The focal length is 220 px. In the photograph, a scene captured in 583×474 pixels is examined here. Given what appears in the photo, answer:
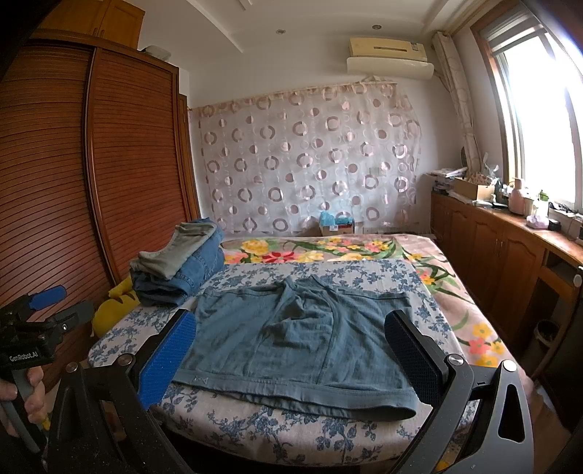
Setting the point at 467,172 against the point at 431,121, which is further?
the point at 431,121

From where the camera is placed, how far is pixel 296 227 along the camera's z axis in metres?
2.038

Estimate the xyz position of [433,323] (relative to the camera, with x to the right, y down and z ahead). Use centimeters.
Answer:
(18.7, 9.6, 24.5)

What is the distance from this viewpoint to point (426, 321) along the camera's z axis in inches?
9.92

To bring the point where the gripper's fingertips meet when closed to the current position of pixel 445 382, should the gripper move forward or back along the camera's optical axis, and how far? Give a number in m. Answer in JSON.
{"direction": "back", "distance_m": 0.075}

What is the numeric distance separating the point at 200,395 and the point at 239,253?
889 millimetres

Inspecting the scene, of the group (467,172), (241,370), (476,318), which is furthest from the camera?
(467,172)

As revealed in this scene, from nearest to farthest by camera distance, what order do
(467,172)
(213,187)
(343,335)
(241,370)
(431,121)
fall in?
(241,370) → (343,335) → (467,172) → (431,121) → (213,187)

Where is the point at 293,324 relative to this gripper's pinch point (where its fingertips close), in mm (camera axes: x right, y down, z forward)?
(2, 55, 143)

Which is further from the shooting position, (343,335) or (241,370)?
(343,335)

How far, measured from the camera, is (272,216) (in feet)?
6.705

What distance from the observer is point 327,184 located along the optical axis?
1.853m

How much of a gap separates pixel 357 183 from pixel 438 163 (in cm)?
78.4

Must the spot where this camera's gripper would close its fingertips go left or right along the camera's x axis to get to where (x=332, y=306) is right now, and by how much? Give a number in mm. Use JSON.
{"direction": "right", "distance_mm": 57}

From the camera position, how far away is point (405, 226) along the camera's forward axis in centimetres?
182.7

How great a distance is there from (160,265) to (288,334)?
0.239 metres

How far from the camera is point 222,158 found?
6.308 feet

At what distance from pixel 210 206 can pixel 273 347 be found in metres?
2.100

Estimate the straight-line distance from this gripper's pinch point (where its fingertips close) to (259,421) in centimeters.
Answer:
12.1

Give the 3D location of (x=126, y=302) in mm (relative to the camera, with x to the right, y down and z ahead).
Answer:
(-424, 135, 466)

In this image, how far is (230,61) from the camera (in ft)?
5.109

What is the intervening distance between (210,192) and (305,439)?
2.212m

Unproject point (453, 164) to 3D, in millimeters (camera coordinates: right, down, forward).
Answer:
(1444, -757, 1533)

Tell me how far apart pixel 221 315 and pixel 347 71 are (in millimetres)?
2047

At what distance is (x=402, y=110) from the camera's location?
1476 millimetres

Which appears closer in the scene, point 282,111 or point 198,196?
point 282,111

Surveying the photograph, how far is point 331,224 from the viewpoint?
69.76 inches
